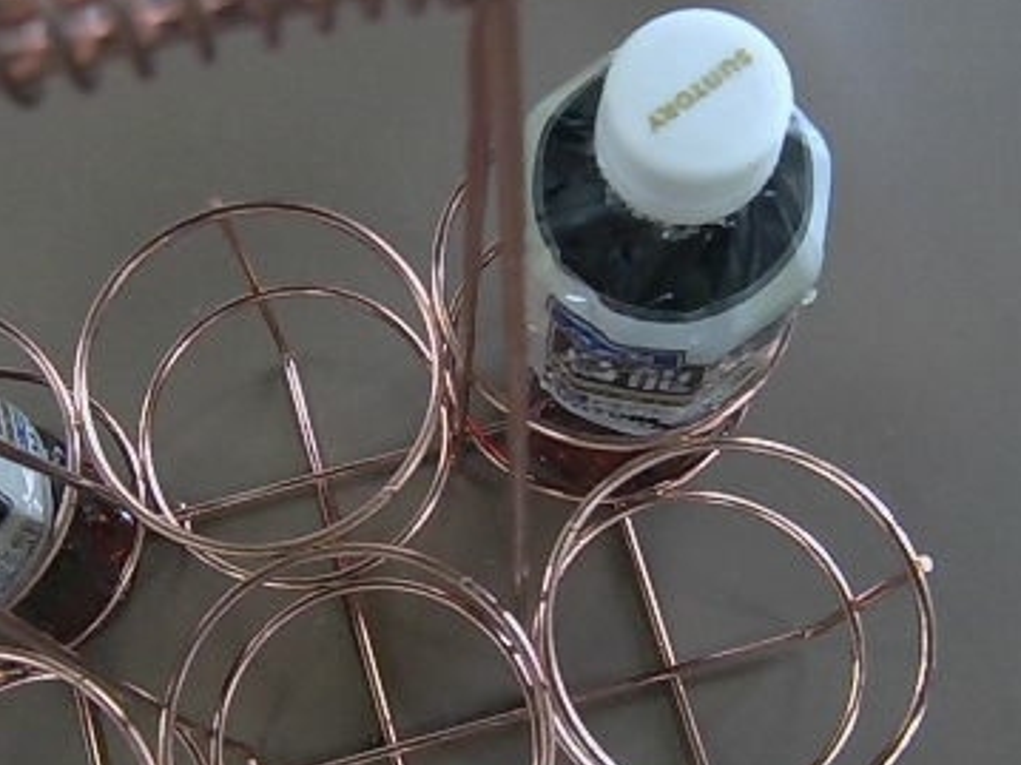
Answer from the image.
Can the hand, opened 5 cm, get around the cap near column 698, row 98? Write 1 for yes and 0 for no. 1
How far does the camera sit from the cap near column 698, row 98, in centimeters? around 21.4 cm
